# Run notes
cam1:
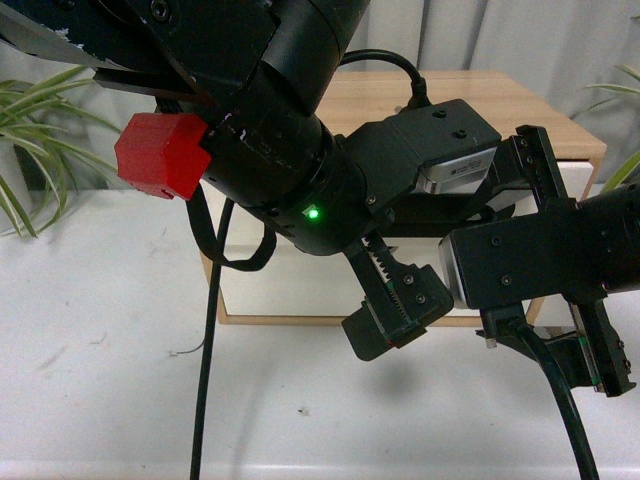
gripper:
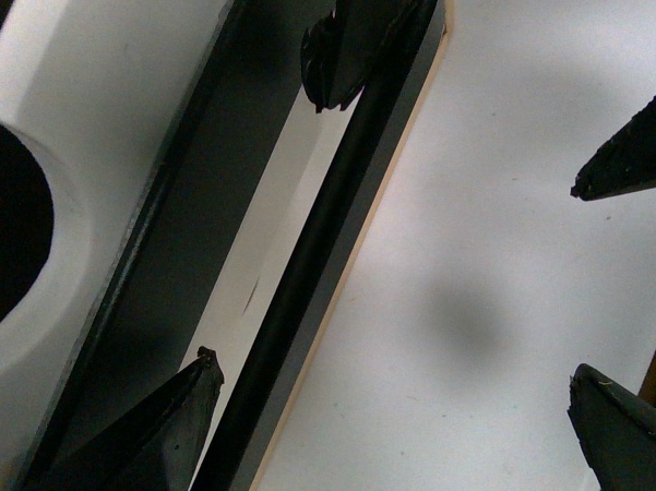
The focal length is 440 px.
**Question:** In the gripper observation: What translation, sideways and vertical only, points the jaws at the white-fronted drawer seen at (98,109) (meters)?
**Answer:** left: 0.050 m / up: 0.056 m

